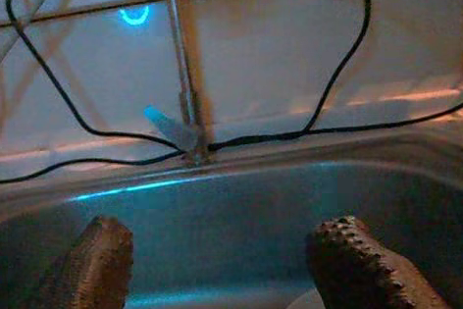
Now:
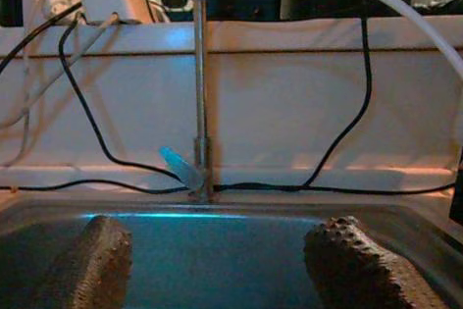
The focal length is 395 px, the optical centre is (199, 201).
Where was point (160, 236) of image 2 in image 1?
[159, 209]
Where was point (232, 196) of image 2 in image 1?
[230, 153]
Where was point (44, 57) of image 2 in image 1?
out of view
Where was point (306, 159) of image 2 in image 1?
[304, 101]
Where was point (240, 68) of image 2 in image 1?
[218, 7]
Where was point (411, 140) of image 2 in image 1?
[414, 63]
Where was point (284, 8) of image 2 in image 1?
out of view
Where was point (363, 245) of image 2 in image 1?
on the gripper
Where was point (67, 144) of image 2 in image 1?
[37, 125]
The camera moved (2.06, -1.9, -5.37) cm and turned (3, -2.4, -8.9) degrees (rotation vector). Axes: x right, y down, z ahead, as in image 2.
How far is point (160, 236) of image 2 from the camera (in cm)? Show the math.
Match in image 1: (159, 209)
Lens distortion: small
With the camera's turn undone = (159, 209) rotated by (-3, 2.4, 8.9) degrees = (173, 225)
Shift in x = 173 - 160 = 13 px
Pixels from centre = 173 - 199 = -26 px
Depth = (focal length * move right - pixels from centre * move ahead) / shift = (395 * 2.06 - (-26) * (-5.37)) / 13 = (813.7 - 139.62) / 13 = 674.08 / 13 = 51.9 cm
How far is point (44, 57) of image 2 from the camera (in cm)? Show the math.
Match in image 1: out of view, so can't triangulate
Estimated depth ≈ 54.6 cm
